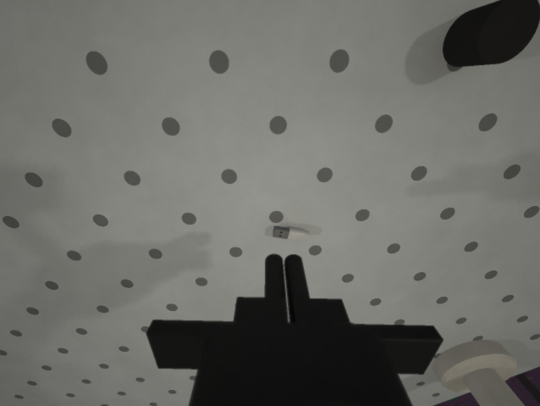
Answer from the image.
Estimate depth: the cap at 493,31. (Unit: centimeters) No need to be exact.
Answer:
The cap at 493,31 sits about 12cm away.
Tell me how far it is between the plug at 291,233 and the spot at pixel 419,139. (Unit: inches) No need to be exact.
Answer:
About 5in.
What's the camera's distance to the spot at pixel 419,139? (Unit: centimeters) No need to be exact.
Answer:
Somewhere near 17cm.
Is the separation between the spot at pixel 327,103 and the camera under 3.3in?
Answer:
No
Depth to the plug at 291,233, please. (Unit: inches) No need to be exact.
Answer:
7in.
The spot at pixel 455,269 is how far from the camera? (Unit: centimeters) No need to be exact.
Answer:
Somewhere near 23cm.
